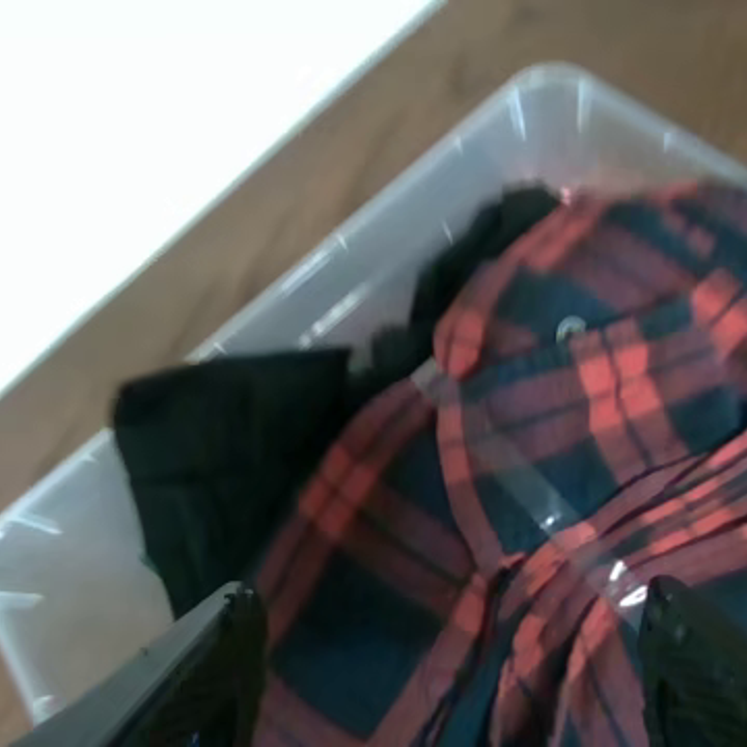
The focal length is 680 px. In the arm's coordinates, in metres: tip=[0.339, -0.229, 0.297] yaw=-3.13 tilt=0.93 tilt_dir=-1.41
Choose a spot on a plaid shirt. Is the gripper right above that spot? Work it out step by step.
Plaid shirt: at (650, 428)
Going straight down, the gripper lands at: (517, 669)
Gap right in the picture ≈ 0.055 m
Gap up in the picture ≈ 0.084 m
Picture right, in the arm's axes = (cos(yaw), sin(yaw)) = (cos(-3.13), sin(-3.13)) = (-1.000, -0.012)
Picture up, in the arm's axes = (-sin(yaw), cos(yaw)) = (0.012, -1.000)
Move = gap right · picture right + gap up · picture up = 0.055 · (-1.000, -0.012) + 0.084 · (0.012, -1.000) = (-0.054, -0.085) m
Target = tip + move = (0.339, -0.229) + (-0.054, -0.085) = (0.285, -0.314) m
Distance to move = √((-0.054)² + (-0.085)²) = 0.101 m
Lined up (within 0.02 m)? 0.101 ≥ 0.02, so no
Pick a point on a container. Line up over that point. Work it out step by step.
Container: at (65, 590)
Going straight down, the gripper lands at: (517, 669)
Gap right in the picture ≈ -0.223 m
Gap up in the picture ≈ 0.037 m
Picture right, in the arm's axes = (cos(yaw), sin(yaw)) = (cos(-3.13), sin(-3.13)) = (-1.000, -0.012)
Picture up, in the arm's axes = (-sin(yaw), cos(yaw)) = (0.012, -1.000)
Move = gap right · picture right + gap up · picture up = -0.223 · (-1.000, -0.012) + 0.037 · (0.012, -1.000) = (0.223, -0.034) m
Target = tip + move = (0.339, -0.229) + (0.223, -0.034) = (0.562, -0.263) m
Distance to move = √(0.223² + (-0.034)²) = 0.226 m
Lined up before moving (within 0.02 m)? 0.226 ≥ 0.02, so no
